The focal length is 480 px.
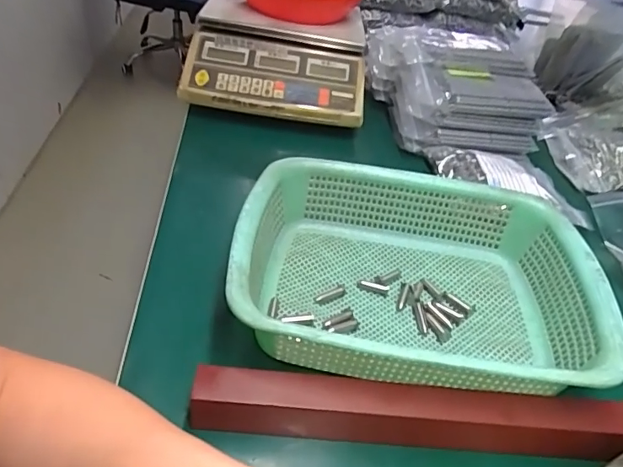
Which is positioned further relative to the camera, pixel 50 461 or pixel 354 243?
pixel 354 243

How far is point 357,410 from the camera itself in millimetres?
331

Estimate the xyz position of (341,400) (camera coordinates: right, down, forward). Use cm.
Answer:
(2.0, 11.3, 33.4)

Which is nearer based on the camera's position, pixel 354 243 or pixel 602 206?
pixel 354 243

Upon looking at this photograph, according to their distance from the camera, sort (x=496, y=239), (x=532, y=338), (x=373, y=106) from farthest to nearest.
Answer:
1. (x=373, y=106)
2. (x=496, y=239)
3. (x=532, y=338)

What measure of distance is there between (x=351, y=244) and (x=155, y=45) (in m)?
2.018

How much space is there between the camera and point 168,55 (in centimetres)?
221.2

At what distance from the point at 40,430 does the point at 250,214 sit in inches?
8.06

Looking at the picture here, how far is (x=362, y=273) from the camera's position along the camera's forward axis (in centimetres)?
48.2

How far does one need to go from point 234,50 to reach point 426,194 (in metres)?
0.360

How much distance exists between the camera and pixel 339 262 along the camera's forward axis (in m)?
0.487

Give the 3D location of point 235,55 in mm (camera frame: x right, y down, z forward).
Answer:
(-106, -251, 668)

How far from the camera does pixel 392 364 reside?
354mm

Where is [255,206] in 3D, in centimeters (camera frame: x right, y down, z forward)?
(-4.8, -2.3, 41.4)

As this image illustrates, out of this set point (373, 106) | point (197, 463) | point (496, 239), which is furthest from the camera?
point (373, 106)

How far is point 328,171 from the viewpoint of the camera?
480 mm

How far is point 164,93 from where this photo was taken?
2.410 meters

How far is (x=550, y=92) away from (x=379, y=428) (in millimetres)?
784

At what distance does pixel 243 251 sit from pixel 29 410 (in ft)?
0.545

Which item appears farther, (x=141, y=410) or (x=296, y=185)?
(x=296, y=185)

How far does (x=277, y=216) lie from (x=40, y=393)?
24.5 cm

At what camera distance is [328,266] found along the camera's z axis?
48.1cm

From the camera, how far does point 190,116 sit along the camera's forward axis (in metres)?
0.653
